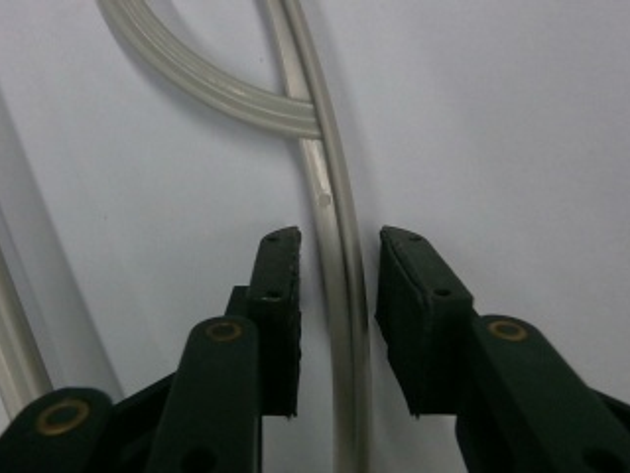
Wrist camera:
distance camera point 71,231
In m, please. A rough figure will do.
0.11 metres
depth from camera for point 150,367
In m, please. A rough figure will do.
0.11 metres
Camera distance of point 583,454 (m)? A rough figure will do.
0.05 metres
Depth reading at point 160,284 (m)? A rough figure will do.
0.11 metres
